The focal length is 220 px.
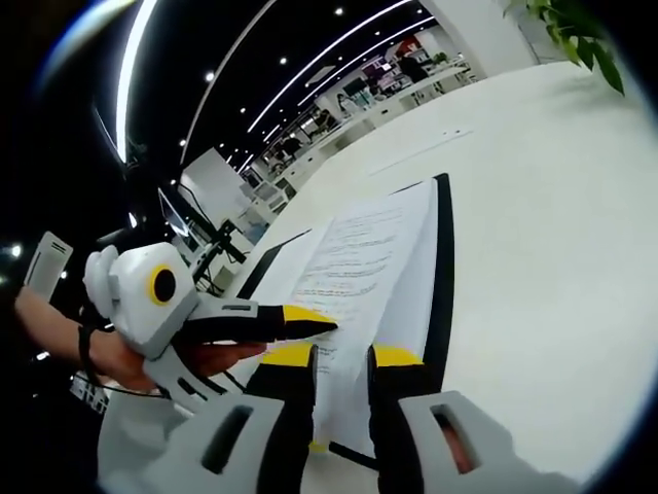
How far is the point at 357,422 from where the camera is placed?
0.107 meters

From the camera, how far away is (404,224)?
23.4 cm

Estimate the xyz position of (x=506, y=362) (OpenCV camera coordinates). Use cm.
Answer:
(9.6, 6.3, 8.3)

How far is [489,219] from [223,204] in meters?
4.689

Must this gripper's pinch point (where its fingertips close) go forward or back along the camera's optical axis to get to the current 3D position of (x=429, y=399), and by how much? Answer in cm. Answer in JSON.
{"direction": "back", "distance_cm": 6.8}

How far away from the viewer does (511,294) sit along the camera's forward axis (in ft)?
0.354

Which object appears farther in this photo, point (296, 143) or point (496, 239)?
point (296, 143)

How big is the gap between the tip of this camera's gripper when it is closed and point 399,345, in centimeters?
4.0

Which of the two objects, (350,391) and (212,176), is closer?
(350,391)

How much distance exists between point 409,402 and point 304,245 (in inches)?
14.14

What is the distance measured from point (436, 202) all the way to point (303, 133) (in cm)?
602.9

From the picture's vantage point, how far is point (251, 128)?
482.7cm

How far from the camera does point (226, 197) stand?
406.7cm

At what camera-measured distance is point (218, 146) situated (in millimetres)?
4511

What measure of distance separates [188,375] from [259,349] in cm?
8.5

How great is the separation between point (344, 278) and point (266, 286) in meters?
0.216

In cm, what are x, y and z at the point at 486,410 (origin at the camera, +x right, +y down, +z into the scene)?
(8.1, 8.5, 7.2)

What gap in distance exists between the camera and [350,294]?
210 mm

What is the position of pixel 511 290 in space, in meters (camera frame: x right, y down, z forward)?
(0.117, 0.026, 0.109)

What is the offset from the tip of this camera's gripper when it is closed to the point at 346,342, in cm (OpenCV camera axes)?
(0.4, 1.2, 4.2)

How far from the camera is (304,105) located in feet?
16.544

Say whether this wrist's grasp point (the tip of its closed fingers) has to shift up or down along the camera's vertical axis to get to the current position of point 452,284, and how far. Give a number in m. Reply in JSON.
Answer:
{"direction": "up", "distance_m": 0.037}

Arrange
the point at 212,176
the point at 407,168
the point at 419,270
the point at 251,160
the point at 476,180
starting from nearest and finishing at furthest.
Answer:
1. the point at 419,270
2. the point at 476,180
3. the point at 407,168
4. the point at 212,176
5. the point at 251,160

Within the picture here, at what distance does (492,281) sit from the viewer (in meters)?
0.125

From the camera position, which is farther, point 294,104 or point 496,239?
point 294,104

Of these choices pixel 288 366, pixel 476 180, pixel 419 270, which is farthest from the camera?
pixel 476 180

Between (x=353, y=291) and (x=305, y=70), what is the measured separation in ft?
19.204
